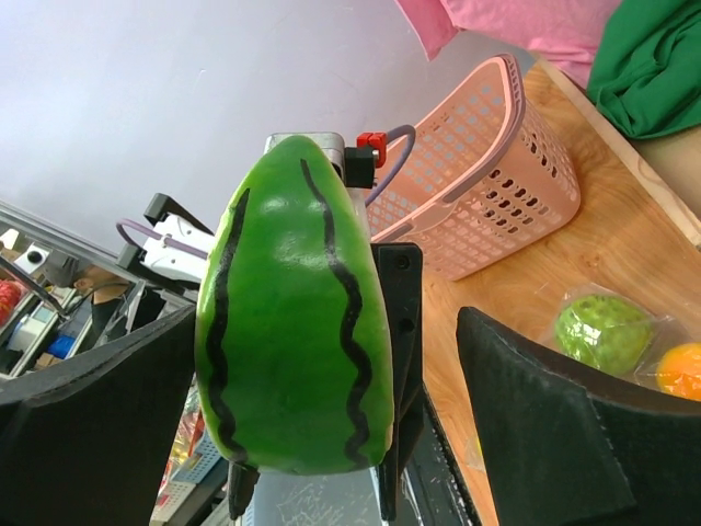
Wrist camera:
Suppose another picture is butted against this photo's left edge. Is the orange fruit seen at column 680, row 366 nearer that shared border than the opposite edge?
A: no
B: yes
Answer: A
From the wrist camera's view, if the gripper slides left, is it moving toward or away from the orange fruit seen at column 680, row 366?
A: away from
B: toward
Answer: A
